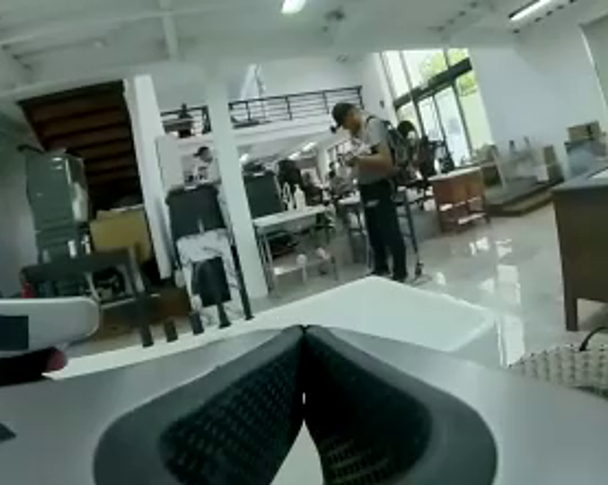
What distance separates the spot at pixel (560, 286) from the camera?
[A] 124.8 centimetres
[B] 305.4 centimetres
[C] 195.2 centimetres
C
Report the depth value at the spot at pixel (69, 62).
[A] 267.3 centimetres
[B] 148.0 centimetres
A
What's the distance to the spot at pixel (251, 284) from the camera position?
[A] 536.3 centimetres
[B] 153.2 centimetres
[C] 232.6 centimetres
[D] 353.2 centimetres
D
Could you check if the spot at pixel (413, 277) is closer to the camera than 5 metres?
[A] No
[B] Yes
B
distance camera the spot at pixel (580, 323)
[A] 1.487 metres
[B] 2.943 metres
A
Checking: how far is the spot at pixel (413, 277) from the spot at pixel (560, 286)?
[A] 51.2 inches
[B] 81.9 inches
A
